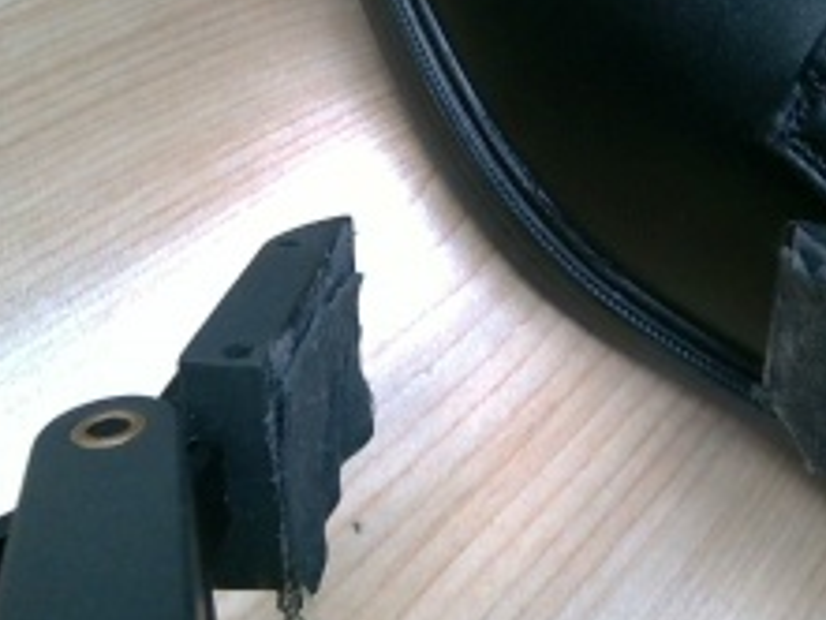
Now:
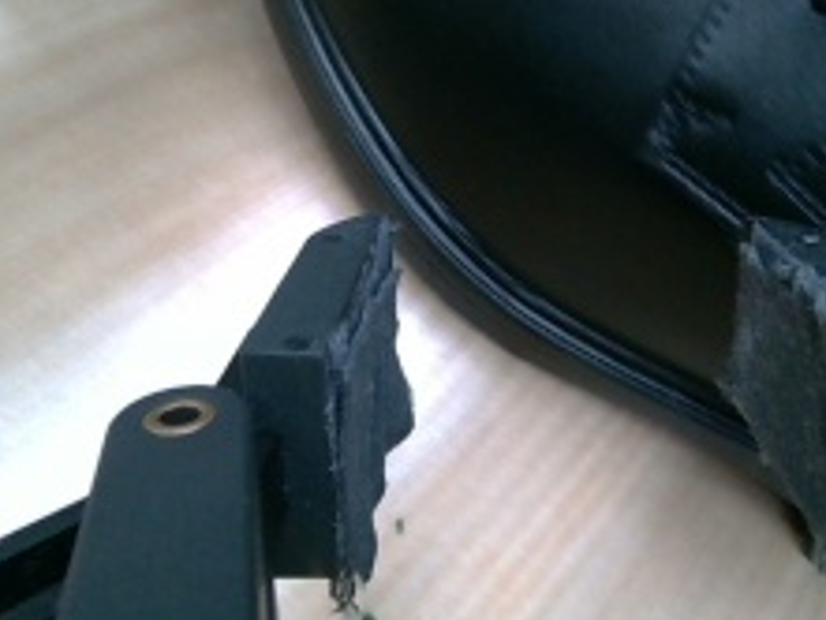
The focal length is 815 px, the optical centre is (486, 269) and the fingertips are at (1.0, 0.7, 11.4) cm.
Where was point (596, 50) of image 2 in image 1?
[719, 18]
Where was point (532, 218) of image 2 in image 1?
[625, 193]
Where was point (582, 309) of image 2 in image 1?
[667, 292]
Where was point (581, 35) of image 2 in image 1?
[703, 0]
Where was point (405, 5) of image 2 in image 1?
out of view
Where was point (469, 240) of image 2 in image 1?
[551, 210]
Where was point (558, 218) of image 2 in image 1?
[655, 196]
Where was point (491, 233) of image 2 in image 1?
[577, 205]
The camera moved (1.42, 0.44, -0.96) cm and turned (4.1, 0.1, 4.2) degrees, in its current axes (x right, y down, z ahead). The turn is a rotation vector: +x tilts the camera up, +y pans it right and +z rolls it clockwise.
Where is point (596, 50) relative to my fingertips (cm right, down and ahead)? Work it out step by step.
In image 1: (719, 18)
Lens distortion: small
Without the rotation = (719, 18) rotated by (-4.1, -0.1, -4.2) degrees = (696, 65)
Shift in x = 696 - 596 = 100 px
Pixels from centre = 696 - 486 = 210 px
Depth = (focal length × move right - pixels from centre × move ahead) / shift = (815 × 1.42 - 210 × (-0.96)) / 100 = (1157.3 - (-201.6)) / 100 = 1358.9 / 100 = 13.6 cm
Right of the camera = (x - centre x) × depth / focal length = (596 - 486) × 13.6 / 815 = 1.8 cm
Down from the camera = (y - centre y) × depth / focal length = (50 - 269) × 13.6 / 815 = -3.7 cm
Offset = (right, down, depth) - fingertips = (1.8, -3.7, 13.6) - (1.0, 0.7, 11.4) = (0.8, -4.4, 2.2) cm
Would the fingertips close on that exact spot? no
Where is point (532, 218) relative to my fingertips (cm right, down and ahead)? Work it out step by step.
In image 1: (625, 193)
Lens distortion: small
Without the rotation = (625, 193) rotated by (-4.1, -0.1, -4.2) degrees = (619, 242)
Shift in x = 619 - 532 = 87 px
Pixels from centre = 619 - 486 = 133 px
Depth = (focal length × move right - pixels from centre × move ahead) / shift = (815 × 1.42 - 133 × (-0.96)) / 87 = (1157.3 - (-127.68)) / 87 = 1284.98 / 87 = 14.8 cm
Right of the camera = (x - centre x) × depth / focal length = (532 - 486) × 14.8 / 815 = 0.8 cm
Down from the camera = (y - centre y) × depth / focal length = (218 - 269) × 14.8 / 815 = -0.9 cm
Offset = (right, down, depth) - fingertips = (0.8, -0.9, 14.8) - (1.0, 0.7, 11.4) = (-0.2, -1.6, 3.4) cm
Would the fingertips close on that exact spot? no
